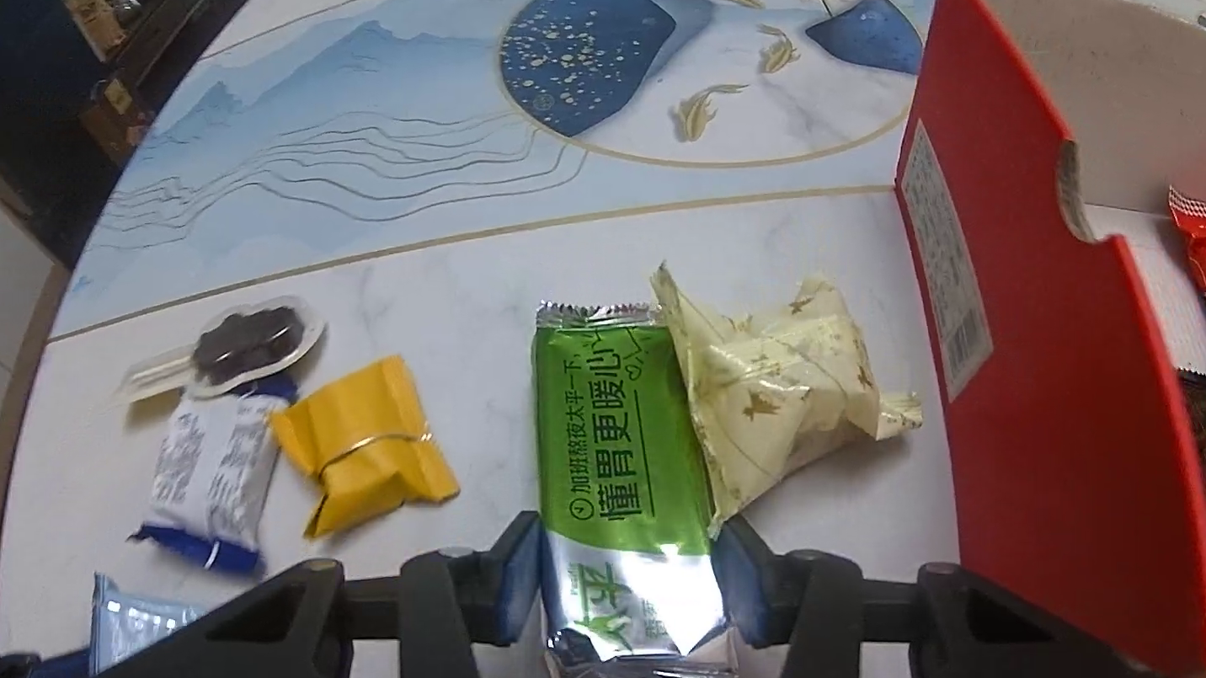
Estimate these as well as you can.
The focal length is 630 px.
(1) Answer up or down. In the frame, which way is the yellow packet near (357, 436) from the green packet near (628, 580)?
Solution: Up.
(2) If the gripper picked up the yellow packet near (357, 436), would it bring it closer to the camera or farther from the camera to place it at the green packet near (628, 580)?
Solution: Closer.
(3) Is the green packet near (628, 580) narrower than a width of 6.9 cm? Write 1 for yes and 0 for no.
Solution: 1
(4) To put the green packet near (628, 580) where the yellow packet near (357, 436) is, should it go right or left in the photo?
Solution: Left.
